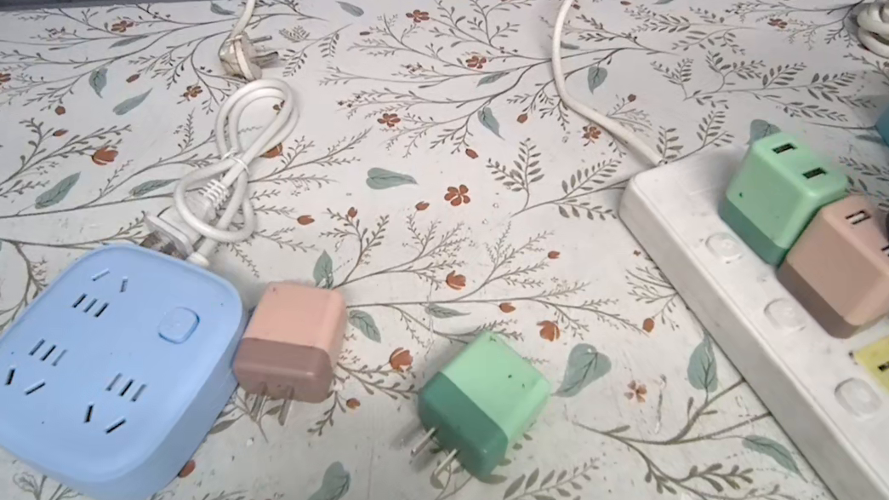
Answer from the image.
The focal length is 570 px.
Input: To put the blue square socket block seen at (99, 391) dead centre, is aiming the camera a bit more to the left the correct fix?
1: yes
2: no
Output: 1
Input: Splitting the photo down the middle, which half would be wrong to throw away if the green adapter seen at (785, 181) is needed, right or left?
1: left
2: right
Output: 2
Input: Suppose the blue square socket block seen at (99, 391) gets the label 'smaller item' and the green adapter gets 'larger item'. Is that labeling mistaken?
1: no
2: yes
Output: 2
Input: Suppose you set the blue square socket block seen at (99, 391) and the green adapter one over the other. Which one could fully conceal the other beneath it, the green adapter or the blue square socket block seen at (99, 391)?
1: the green adapter
2: the blue square socket block
Output: 2
Input: If the green adapter got shoved toward the blue square socket block seen at (99, 391), would it move to the right from the camera's view?
1: yes
2: no
Output: 2
Input: Cropping away the upper part of the picture bit by bit, which of the green adapter or the blue square socket block seen at (99, 391) is the last to remain?
1: the blue square socket block
2: the green adapter
Output: 1
